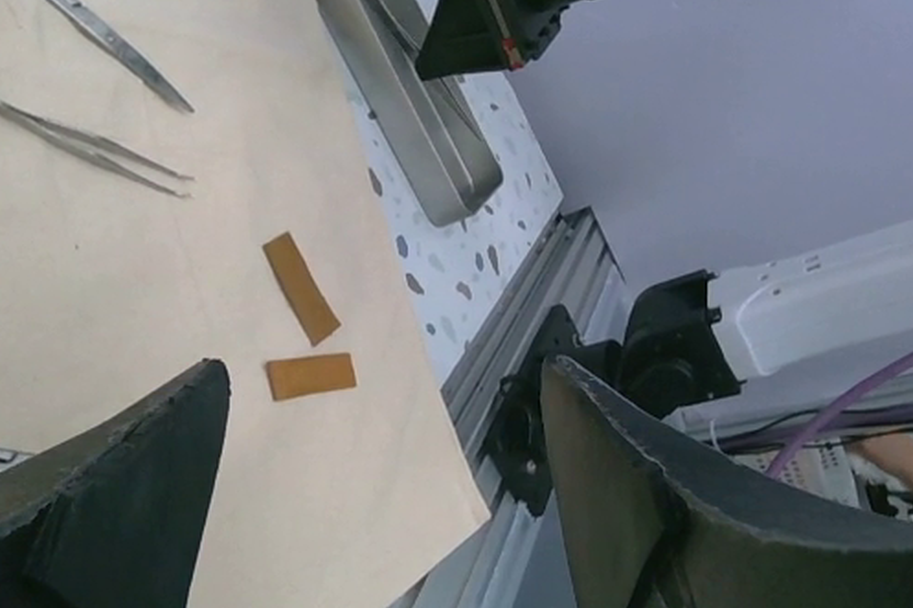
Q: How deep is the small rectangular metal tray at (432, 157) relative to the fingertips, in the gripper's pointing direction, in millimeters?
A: 285 mm.
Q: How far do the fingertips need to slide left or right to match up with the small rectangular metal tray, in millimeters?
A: 15 mm right.
